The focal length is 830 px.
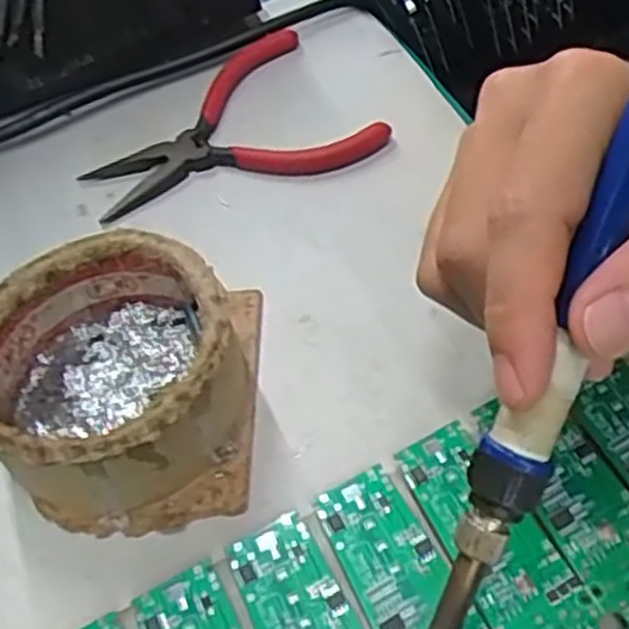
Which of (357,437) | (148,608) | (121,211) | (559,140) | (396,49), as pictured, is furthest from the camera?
(396,49)

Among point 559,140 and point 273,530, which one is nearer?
point 559,140

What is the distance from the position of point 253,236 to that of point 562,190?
0.166 meters

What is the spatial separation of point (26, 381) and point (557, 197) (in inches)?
7.97

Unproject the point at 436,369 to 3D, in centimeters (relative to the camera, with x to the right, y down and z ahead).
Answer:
(4.3, 1.9, 29.5)

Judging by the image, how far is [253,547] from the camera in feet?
0.848

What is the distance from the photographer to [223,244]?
0.337 metres

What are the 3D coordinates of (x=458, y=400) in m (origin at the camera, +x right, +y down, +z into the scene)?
(0.050, 0.029, 0.286)

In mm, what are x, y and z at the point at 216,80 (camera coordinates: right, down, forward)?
(-46, -109, 386)

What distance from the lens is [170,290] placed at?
12.14 inches

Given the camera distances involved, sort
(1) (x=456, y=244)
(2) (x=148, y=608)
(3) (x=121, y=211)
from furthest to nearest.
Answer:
(3) (x=121, y=211) → (2) (x=148, y=608) → (1) (x=456, y=244)

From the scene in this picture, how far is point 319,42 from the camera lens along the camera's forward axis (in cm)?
40.3

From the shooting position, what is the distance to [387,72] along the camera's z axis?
1.281ft

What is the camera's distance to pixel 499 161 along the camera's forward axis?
215 mm

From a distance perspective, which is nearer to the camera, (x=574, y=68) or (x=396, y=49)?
(x=574, y=68)

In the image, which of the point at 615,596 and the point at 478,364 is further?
the point at 478,364

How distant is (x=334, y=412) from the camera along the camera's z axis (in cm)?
29.2

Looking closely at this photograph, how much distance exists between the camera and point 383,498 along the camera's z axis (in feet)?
0.857

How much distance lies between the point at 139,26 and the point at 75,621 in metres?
0.253

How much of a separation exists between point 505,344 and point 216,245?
168 millimetres

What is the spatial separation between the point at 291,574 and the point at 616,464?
0.104m

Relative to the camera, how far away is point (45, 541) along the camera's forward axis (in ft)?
0.911

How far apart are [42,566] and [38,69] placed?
219 mm
